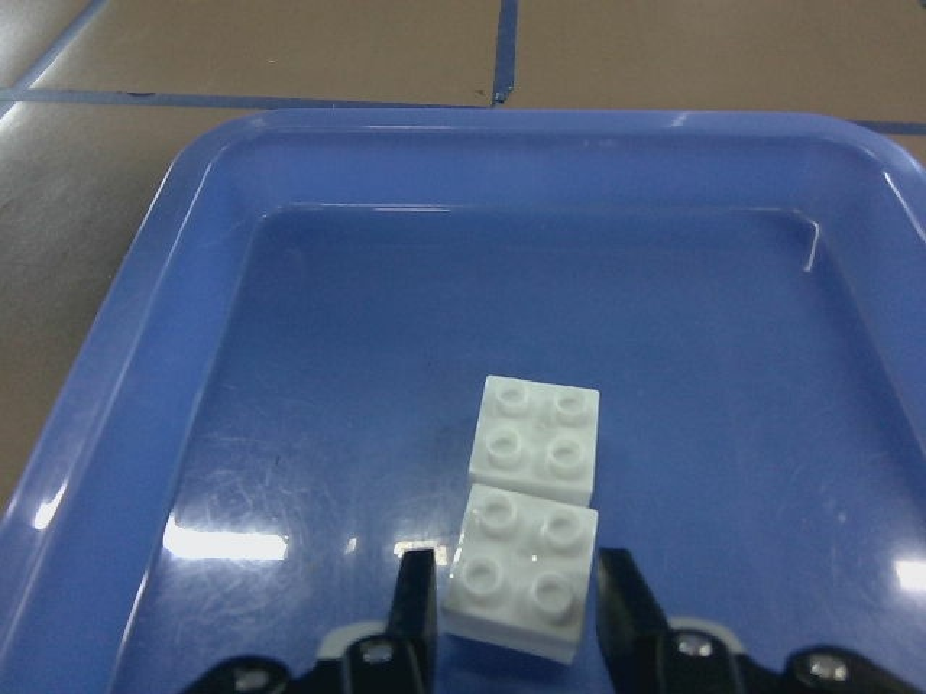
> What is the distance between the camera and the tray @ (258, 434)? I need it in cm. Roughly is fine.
About 20cm from the camera.
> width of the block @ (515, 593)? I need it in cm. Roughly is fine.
Approximately 3cm.
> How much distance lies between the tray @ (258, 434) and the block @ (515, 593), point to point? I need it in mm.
Roughly 94mm.
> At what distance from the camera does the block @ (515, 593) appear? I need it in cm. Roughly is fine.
Looks like 16cm.
